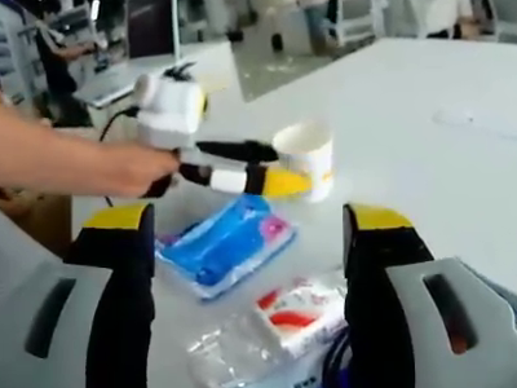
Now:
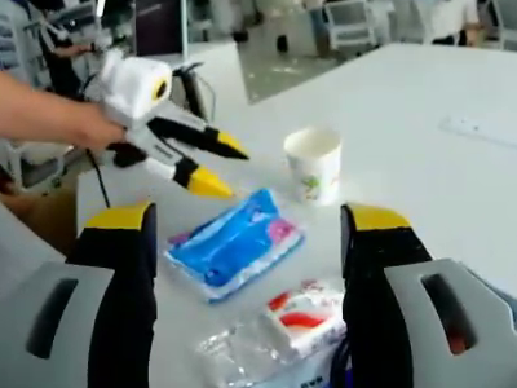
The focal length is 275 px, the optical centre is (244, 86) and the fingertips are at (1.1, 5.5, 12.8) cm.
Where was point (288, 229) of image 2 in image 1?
[281, 226]
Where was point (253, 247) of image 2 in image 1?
[246, 245]
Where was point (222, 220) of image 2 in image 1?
[213, 219]
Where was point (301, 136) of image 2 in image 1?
[292, 132]
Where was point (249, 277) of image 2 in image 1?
[242, 275]
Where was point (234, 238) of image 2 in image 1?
[226, 237]
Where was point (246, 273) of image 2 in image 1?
[238, 271]
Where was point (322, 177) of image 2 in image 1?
[313, 173]
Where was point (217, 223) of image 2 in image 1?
[208, 221]
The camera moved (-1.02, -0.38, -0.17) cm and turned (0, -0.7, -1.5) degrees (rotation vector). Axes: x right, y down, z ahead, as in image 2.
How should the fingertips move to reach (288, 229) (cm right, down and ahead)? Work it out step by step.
In image 1: (281, 226)
Lens distortion: too large to triangulate
Estimated depth ≈ 27.9 cm
Right of the camera ≈ 5.0 cm
Down from the camera ≈ 16.3 cm
Offset = (right, down, depth) - fingertips = (5.0, 16.3, 27.9) - (1.1, 5.5, 12.8) = (3.9, 10.8, 15.1) cm
If I closed now, would that point be between the fingertips? no
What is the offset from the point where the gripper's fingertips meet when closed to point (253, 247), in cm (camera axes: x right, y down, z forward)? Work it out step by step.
In image 1: (246, 245)
Lens distortion: too large to triangulate
Estimated depth ≈ 25.8 cm
Right of the camera ≈ 1.0 cm
Down from the camera ≈ 17.3 cm
Offset = (right, down, depth) - fingertips = (1.0, 17.3, 25.8) - (1.1, 5.5, 12.8) = (-0.1, 11.8, 13.0) cm
If I closed now, would that point be between the fingertips? no
